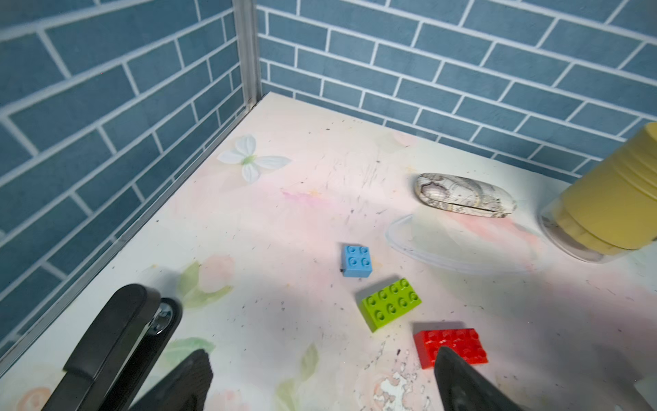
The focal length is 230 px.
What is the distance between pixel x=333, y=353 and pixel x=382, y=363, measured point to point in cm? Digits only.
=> 5.1
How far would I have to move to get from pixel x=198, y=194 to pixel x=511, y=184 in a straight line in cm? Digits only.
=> 56.8
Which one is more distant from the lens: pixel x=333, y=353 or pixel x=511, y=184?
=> pixel x=511, y=184
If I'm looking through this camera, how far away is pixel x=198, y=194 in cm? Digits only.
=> 33.6
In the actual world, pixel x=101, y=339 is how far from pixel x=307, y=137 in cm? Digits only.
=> 39.2
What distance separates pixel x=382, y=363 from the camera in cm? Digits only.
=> 23.7
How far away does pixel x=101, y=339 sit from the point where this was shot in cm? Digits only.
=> 17.0
